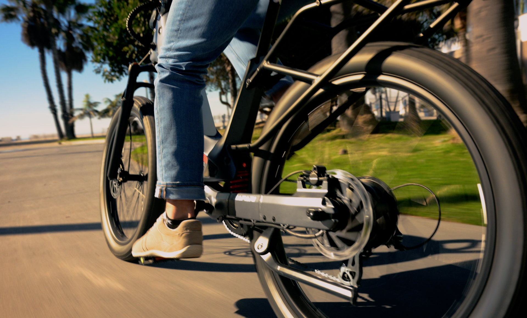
Between the rolled jeans cuff at (x=180, y=190) and the disc brake rotor at (x=355, y=224), the more distant from the lens is the rolled jeans cuff.
The camera is separated from the tan sneaker at (x=171, y=240) by 1.59 m.
The surface at (x=123, y=179) sits 2.18 m from the camera.
Along the camera's viewing axis, the surface at (x=179, y=3) is 1.48 m out.
From the lens, the surface at (x=295, y=152) is about 1.50 m away.
Seen from the camera, the surface at (x=297, y=246) lies at a depth of 1.58 m.
